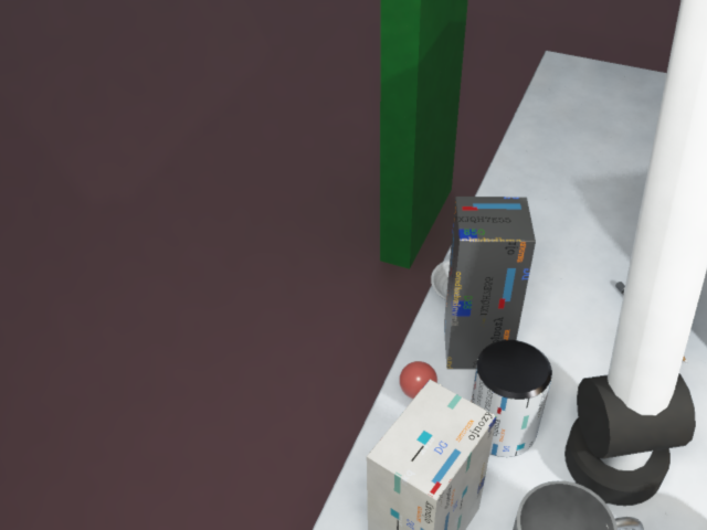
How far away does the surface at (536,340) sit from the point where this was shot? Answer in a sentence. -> Relative to the camera, the surface at (536,340) sits at a depth of 90.0 cm.
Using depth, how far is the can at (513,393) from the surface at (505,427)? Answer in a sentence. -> The direct distance between the can at (513,393) and the surface at (505,427) works out to 5.2 cm.
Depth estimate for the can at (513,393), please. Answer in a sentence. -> The camera's distance to the can at (513,393) comes out to 71.3 cm.
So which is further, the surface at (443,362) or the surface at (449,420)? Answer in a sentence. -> Looking at the surface at (443,362) and the surface at (449,420), the one further back is the surface at (443,362).
